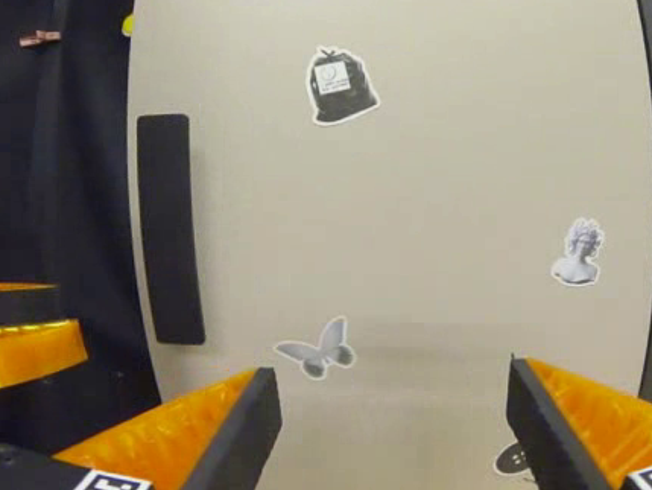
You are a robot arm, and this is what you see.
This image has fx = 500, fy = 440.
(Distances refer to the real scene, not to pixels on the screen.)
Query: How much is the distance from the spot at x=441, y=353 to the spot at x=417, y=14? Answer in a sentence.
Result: The spot at x=441, y=353 and the spot at x=417, y=14 sit about 23.9 cm from each other.
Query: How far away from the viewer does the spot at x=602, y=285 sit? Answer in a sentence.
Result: The distance between the camera and the spot at x=602, y=285 comes out to 27.4 cm.
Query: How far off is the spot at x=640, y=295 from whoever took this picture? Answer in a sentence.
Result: The spot at x=640, y=295 appears at a camera distance of 27.2 cm.
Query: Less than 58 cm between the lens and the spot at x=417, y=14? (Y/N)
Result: Y
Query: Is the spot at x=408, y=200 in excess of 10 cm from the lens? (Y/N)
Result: Y
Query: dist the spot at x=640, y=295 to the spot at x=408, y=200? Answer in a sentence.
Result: The distance separating the spot at x=640, y=295 and the spot at x=408, y=200 is roughly 17.3 cm.
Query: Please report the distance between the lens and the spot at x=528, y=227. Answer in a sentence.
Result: The distance between the lens and the spot at x=528, y=227 is 27.4 cm.
